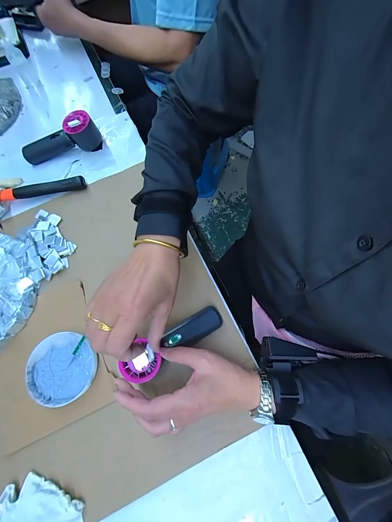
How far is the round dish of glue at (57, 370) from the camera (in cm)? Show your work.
Edges: (61, 332), (61, 406)
True span ≈ 11.5 cm
Apparent span = 406 − 332 = 74 px
Focal length ≈ 230 px
Distance from the camera = focal length × true span ÷ apparent span = 230 × 11.5 ÷ 74 = 35.7 cm
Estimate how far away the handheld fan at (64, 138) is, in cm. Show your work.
Edges: (22, 150), (100, 133)
True span ≈ 16.6 cm
Apparent span = √((100 − 22)² + (150 − 133)²) = 80 px
Distance from the camera = focal length × true span ÷ apparent span = 230 × 16.6 ÷ 80 = 47.7 cm
